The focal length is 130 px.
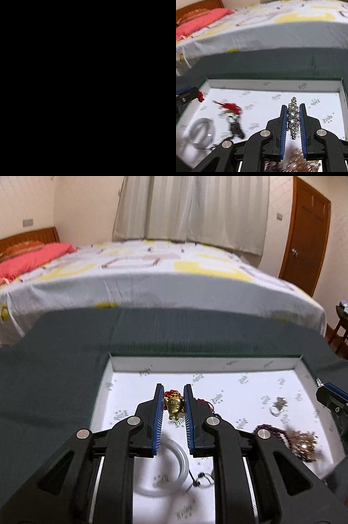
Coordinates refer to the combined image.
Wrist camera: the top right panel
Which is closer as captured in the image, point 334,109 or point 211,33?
point 334,109

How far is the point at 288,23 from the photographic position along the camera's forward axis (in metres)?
0.422

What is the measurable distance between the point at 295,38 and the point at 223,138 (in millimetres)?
400

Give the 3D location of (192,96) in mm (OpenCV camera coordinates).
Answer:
(-111, 18, 177)

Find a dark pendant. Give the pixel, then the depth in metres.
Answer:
[236, 128], 0.211 metres

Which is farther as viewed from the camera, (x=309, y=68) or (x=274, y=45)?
(x=274, y=45)

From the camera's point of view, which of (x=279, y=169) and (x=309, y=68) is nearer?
(x=279, y=169)

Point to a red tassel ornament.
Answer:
(231, 106)

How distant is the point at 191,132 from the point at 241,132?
12.5cm

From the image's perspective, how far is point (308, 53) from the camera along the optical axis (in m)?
0.385

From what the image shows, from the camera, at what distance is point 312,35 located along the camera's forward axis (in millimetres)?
398

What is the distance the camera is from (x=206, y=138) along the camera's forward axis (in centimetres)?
21.5

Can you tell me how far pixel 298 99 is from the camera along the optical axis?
231 mm

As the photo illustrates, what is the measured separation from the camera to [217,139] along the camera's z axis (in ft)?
0.698

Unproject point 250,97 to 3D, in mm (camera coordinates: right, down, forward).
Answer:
(-25, 24, 272)

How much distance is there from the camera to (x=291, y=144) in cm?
17.0

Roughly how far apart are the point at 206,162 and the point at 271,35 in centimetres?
48.2

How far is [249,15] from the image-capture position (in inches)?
34.28

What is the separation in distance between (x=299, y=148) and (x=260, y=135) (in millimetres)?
113

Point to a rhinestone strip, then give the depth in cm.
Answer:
[293, 116], 11.9 cm
